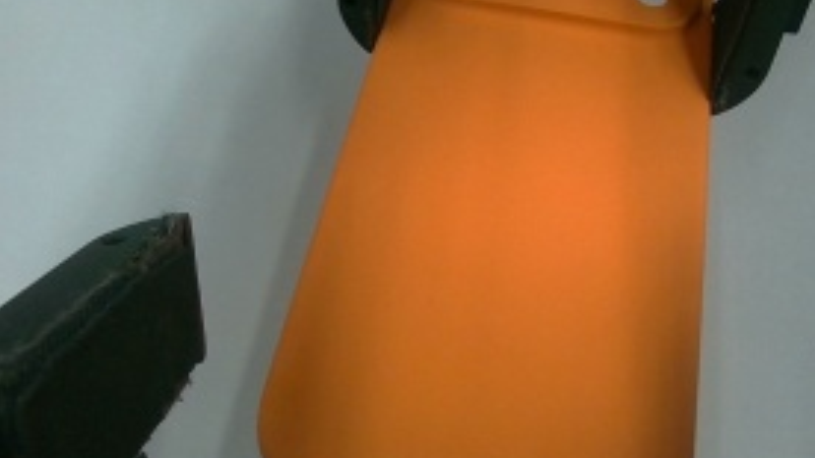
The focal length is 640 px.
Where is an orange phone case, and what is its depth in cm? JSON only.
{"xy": [482, 391], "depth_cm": 11.4}
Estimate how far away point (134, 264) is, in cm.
7.3
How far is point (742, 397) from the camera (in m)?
0.174
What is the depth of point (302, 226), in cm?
19.3
